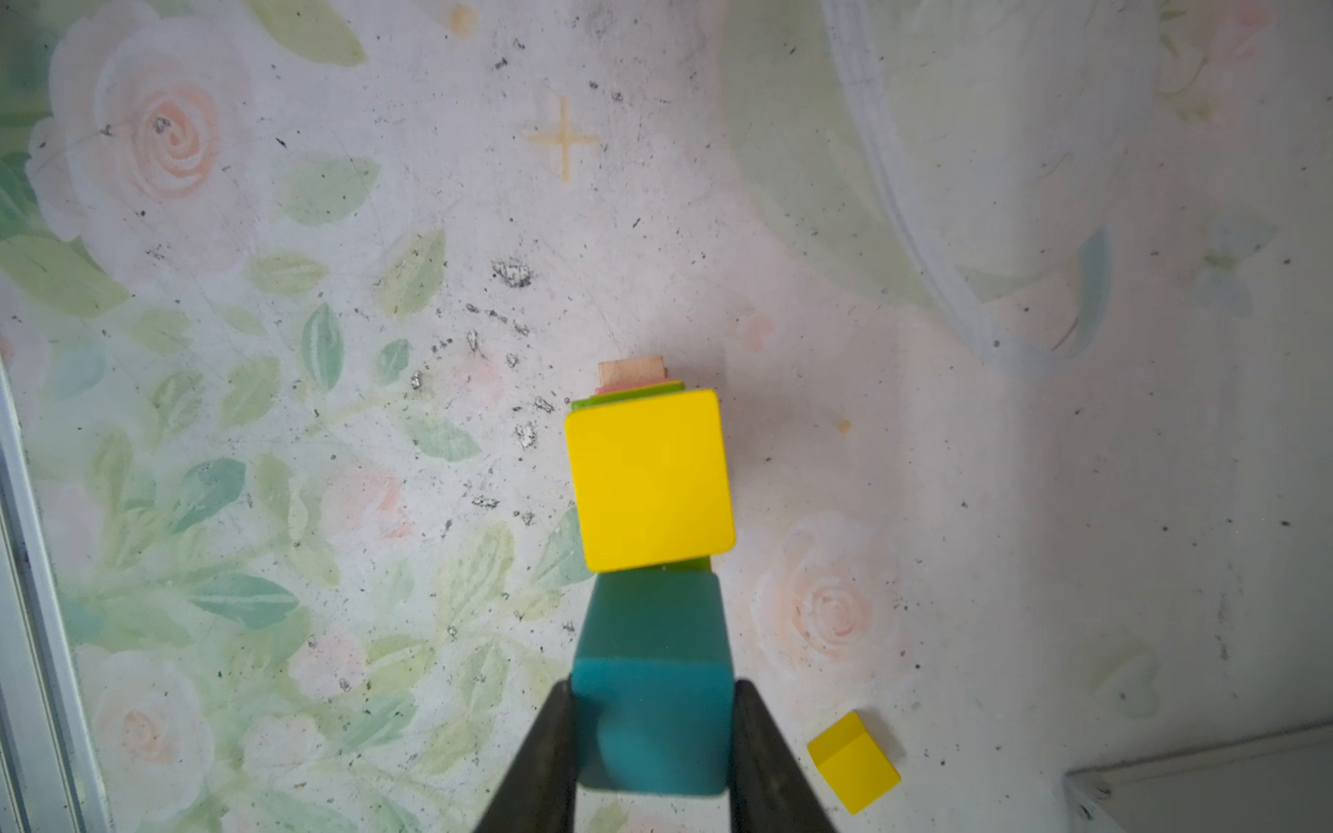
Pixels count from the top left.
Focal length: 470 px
Q1. What would you say the width of the yellow cube at (646, 446) is?
A1. Approximately 29mm

Q2. Measure how far the yellow cube at (646, 446) and the teal cube at (655, 678) are from each other.
A2. Approximately 39mm

